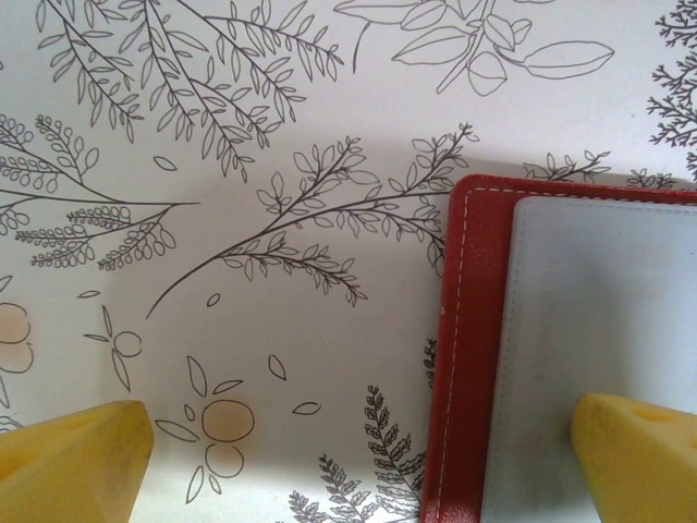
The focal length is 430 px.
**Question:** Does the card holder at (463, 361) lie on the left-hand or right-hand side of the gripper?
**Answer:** right

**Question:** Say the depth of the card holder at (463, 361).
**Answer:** 0.096 metres

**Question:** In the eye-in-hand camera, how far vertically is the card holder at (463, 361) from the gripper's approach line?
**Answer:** 0.010 metres up

